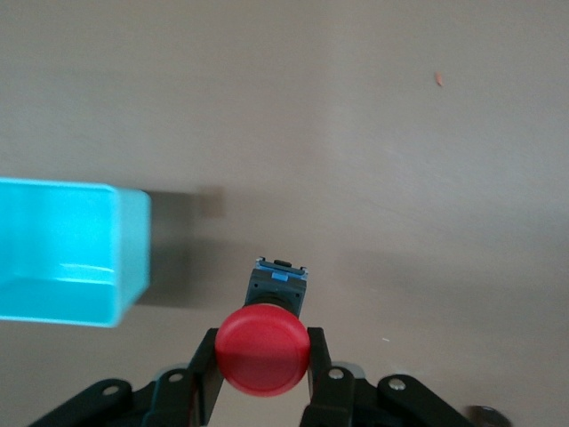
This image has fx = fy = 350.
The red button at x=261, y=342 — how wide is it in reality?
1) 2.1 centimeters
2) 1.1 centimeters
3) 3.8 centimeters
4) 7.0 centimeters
3

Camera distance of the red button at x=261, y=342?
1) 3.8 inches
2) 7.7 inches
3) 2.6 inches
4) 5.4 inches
4

